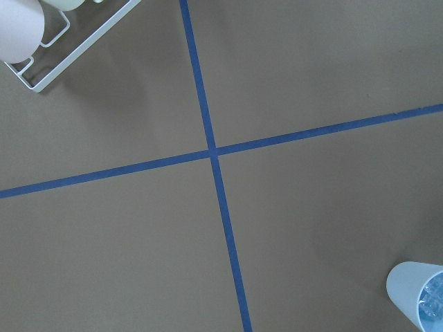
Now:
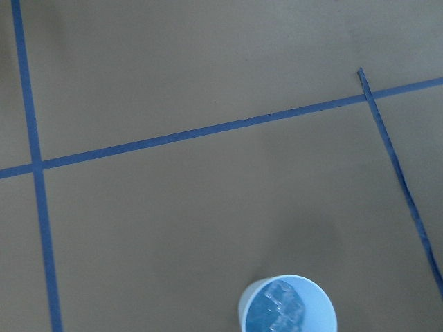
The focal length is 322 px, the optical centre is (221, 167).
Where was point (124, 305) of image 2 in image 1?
[288, 272]
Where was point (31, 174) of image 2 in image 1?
[208, 159]
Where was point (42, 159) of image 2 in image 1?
[216, 146]
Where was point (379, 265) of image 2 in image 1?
out of view
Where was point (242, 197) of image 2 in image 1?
[391, 187]
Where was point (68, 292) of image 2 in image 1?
[243, 259]
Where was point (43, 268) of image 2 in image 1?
[222, 238]
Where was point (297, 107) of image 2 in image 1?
out of view
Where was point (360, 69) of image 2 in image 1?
out of view
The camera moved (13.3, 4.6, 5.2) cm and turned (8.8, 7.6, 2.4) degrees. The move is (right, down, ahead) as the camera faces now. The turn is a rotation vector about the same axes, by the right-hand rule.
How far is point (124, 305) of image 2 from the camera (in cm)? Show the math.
In image 1: (288, 272)
Lens distortion: small
Corrected for the turn = (288, 272) rotated by (-8.8, -7.6, -2.4) degrees = (253, 325)
Shift in x = 253 - 124 = 129 px
Pixels from centre = 253 - 221 = 32 px
Depth = (focal length × move right - pixels from centre × move ahead) / shift = (322 × 13.3 - 32 × 5.2) / 129 = (4282.6 - 166.4) / 129 = 4116.2 / 129 = 31.9 cm
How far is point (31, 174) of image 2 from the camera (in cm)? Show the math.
In image 1: (208, 159)
Lens distortion: small
Corrected for the turn = (208, 159) rotated by (-8.8, -7.6, -2.4) degrees = (165, 210)
Shift in x = 165 - 31 = 134 px
Pixels from centre = 165 - 221 = -56 px
Depth = (focal length × move right - pixels from centre × move ahead) / shift = (322 × 13.3 - (-56) × 5.2) / 134 = (4282.6 - (-291.2)) / 134 = 4573.8 / 134 = 34.1 cm
